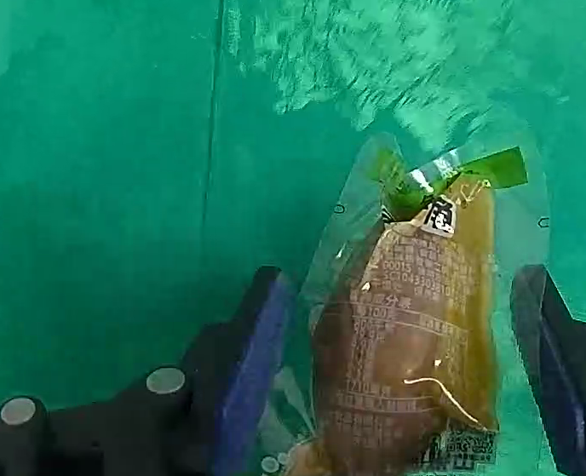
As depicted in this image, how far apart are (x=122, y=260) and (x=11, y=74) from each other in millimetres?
94

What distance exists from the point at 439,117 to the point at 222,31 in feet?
0.323

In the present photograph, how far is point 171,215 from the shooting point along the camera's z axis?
0.595 ft

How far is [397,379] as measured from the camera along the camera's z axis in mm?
103

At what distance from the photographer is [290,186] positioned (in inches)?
7.48

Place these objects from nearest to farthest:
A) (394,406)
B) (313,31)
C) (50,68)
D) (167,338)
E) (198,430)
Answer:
1. (198,430)
2. (394,406)
3. (167,338)
4. (50,68)
5. (313,31)

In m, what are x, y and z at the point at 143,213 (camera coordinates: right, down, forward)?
(-0.053, -0.007, 0.180)

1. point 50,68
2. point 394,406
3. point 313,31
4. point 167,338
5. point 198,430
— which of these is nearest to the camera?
point 198,430

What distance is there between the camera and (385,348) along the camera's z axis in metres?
0.105

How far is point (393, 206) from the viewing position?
12.7 centimetres

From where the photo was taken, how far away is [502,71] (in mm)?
219

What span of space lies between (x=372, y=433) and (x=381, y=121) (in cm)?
13.5

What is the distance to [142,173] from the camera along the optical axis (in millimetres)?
185

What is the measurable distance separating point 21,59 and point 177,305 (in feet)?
0.401

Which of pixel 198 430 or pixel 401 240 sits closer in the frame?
pixel 198 430

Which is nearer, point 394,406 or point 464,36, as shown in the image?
point 394,406

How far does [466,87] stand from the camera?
214 millimetres

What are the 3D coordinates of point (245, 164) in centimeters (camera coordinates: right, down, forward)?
(-1.7, -2.6, 19.0)

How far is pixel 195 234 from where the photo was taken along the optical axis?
180 millimetres

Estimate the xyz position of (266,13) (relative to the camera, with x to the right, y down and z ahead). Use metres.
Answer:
(-0.014, -0.096, 0.213)

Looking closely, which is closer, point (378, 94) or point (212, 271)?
point (212, 271)

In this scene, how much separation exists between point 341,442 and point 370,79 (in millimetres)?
153
